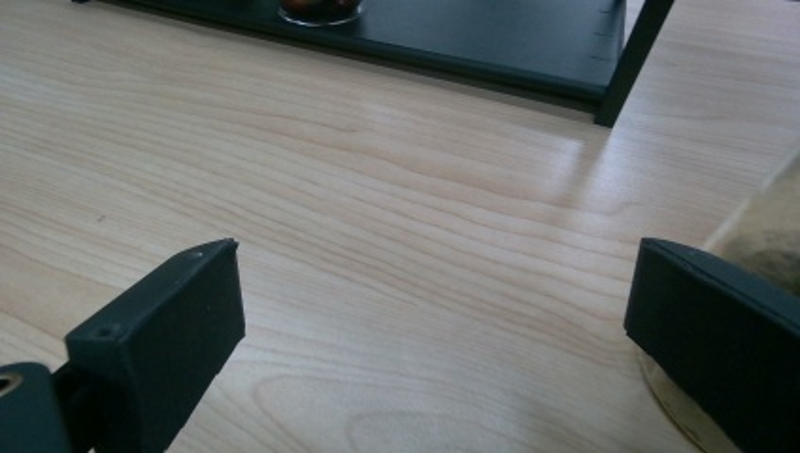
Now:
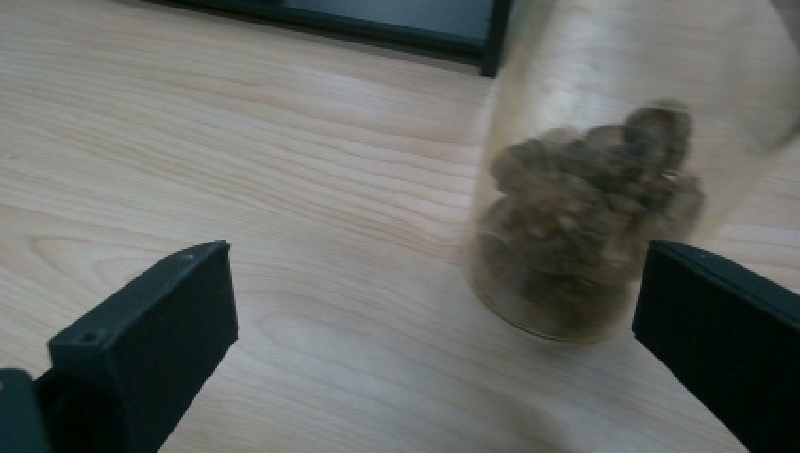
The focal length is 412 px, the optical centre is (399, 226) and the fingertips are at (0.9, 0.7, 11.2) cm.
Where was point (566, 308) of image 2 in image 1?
out of view
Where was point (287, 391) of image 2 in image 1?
out of view
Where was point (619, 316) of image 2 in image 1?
out of view
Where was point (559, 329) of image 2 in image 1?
out of view
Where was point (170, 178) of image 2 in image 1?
[277, 250]
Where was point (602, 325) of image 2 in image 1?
out of view
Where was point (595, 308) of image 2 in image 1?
out of view
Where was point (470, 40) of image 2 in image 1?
[586, 85]
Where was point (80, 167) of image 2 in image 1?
[173, 233]
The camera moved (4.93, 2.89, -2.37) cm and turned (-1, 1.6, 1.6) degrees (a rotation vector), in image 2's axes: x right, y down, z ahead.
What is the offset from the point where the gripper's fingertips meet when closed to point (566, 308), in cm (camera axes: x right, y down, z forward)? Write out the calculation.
In image 1: out of view, so can't triangulate
Depth ≈ 12.0 cm
Right of the camera = (x - centre x) * depth / focal length = (566 - 399) * 12.0 / 412 = 4.9 cm
Down from the camera = (y - centre y) * depth / focal length = (308 - 226) * 12.0 / 412 = 2.4 cm
From the fingertips = (right, down, depth) - fingertips = (4.9, 2.4, 12.0) - (0.9, 0.7, 11.2) = (4.0, 1.7, 0.8) cm
Between the fingers? no
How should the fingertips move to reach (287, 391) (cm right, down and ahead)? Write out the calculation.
In image 1: out of view, so can't triangulate
Depth ≈ 11.9 cm
Right of the camera = (x - centre x) * depth / focal length = (287 - 399) * 11.9 / 412 = -3.2 cm
Down from the camera = (y - centre y) * depth / focal length = (391 - 226) * 11.9 / 412 = 4.8 cm
From the fingertips = (right, down, depth) - fingertips = (-3.2, 4.8, 11.9) - (0.9, 0.7, 11.2) = (-4.1, 4.1, 0.7) cm
Between the fingers? no
